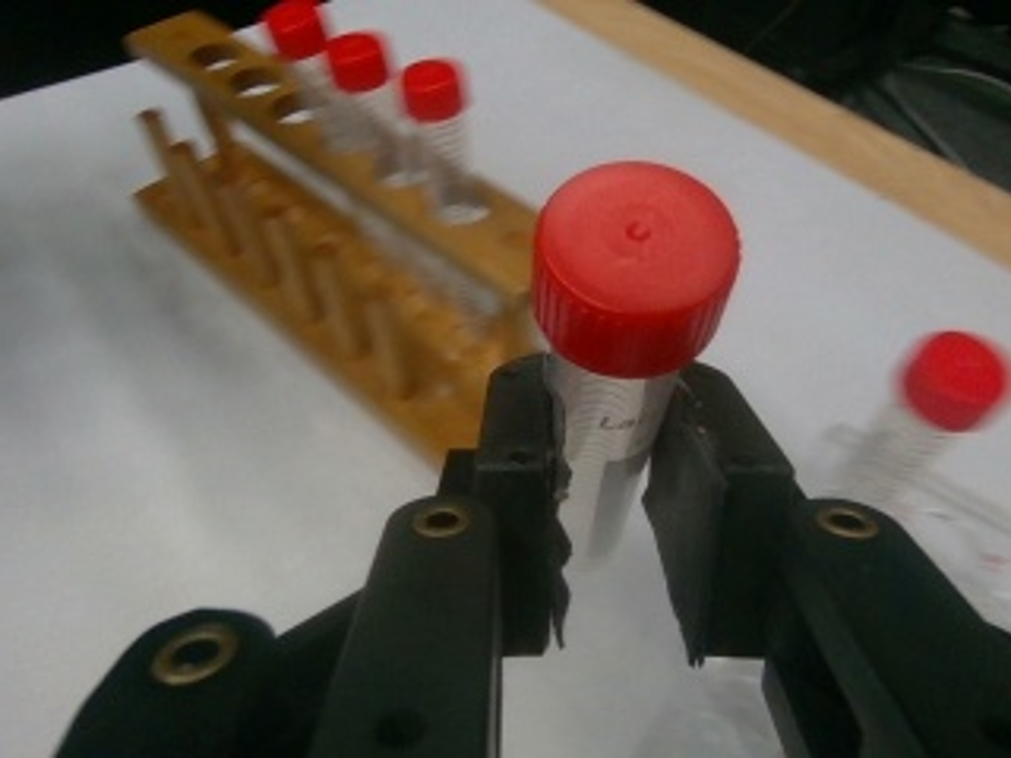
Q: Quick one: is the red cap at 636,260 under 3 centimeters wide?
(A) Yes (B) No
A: (A)
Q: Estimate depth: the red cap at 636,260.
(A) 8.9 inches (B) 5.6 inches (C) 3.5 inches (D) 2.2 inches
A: (D)
